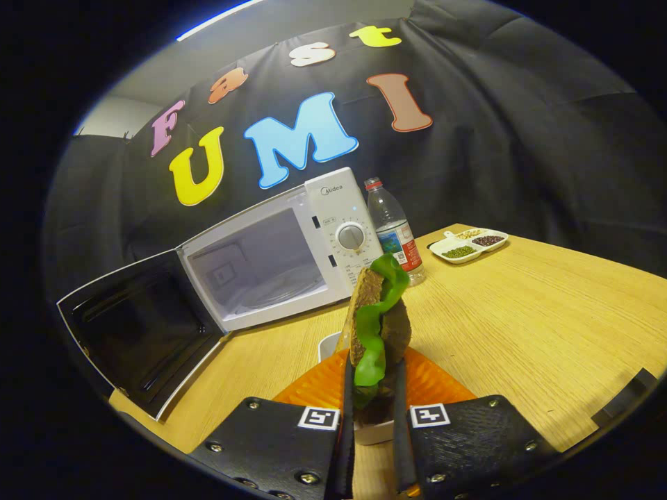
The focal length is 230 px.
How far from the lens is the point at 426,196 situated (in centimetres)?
64.6

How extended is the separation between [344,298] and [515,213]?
2.138ft

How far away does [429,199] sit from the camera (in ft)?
2.12

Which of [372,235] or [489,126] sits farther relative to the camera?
[489,126]

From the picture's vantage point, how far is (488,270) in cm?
31.4

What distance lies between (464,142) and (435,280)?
572mm

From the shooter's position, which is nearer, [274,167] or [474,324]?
[474,324]

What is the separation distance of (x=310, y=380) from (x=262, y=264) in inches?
15.14

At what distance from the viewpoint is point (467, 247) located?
0.42 metres

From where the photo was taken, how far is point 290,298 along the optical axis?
16.66 inches

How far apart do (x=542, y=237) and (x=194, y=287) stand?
39.17 inches

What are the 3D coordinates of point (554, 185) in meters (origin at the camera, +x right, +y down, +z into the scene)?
(0.618, -0.231, 0.395)

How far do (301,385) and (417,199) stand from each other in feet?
2.21

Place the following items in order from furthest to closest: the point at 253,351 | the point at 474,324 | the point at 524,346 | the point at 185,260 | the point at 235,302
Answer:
the point at 235,302 → the point at 185,260 → the point at 253,351 → the point at 474,324 → the point at 524,346

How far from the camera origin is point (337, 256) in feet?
1.18

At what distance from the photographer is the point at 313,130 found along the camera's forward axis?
0.64m

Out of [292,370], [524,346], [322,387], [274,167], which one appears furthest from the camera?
[274,167]

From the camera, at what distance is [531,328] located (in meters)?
0.15

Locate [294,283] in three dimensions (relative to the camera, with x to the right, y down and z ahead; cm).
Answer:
(-7.9, 7.6, 44.8)

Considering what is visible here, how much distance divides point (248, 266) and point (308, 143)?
18.56 inches

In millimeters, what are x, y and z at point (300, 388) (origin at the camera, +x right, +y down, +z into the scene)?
(-19, 72, 86)

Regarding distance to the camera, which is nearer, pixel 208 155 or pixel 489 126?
pixel 489 126

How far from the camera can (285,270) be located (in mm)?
450
